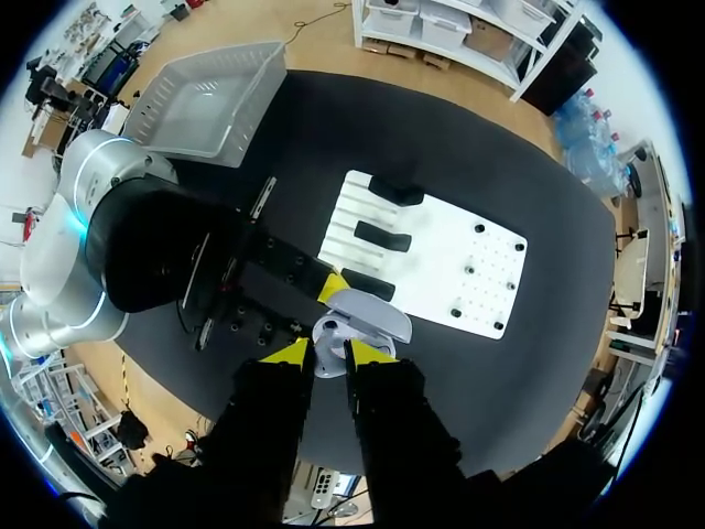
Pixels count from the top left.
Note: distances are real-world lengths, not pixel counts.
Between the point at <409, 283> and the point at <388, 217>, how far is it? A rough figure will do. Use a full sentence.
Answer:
As the crow flies, the point at <388, 217> to the point at <409, 283> is 0.09 m.
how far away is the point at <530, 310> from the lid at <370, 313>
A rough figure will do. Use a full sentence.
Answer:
In the real scene, the lid at <370, 313> and the point at <530, 310> are separated by 0.34 m, point to point.
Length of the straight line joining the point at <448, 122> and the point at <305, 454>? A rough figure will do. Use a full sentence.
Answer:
distance from the point at <448, 122> to the point at <305, 454> is roughly 0.61 m
